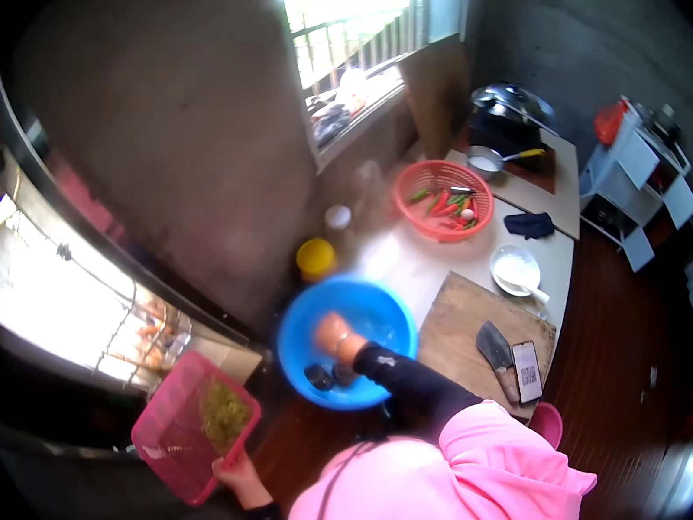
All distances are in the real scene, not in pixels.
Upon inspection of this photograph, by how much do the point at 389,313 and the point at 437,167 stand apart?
0.558 metres

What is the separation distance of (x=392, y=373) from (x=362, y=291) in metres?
0.342

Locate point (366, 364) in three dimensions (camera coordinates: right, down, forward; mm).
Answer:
(31, 169, 409)

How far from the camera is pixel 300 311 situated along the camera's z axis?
0.675 metres

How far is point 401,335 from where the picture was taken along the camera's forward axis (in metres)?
0.659

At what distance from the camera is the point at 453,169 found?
88.3cm

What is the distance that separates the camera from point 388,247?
33.73 inches

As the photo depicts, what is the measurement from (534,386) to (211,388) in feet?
2.628

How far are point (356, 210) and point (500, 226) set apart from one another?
515 millimetres

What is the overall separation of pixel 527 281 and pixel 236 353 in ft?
5.140

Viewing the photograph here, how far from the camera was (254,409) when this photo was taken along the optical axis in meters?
0.449

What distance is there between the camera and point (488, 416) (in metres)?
0.225

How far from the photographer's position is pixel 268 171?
1.607 ft

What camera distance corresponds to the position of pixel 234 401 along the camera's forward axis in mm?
462

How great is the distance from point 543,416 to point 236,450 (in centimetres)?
123.7

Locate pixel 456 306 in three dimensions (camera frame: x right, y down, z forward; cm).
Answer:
(29.2, 12.5, 66.1)

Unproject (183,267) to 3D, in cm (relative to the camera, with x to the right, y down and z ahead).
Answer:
(-27.8, 1.2, 39.3)

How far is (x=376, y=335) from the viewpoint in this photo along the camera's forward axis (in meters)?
0.676
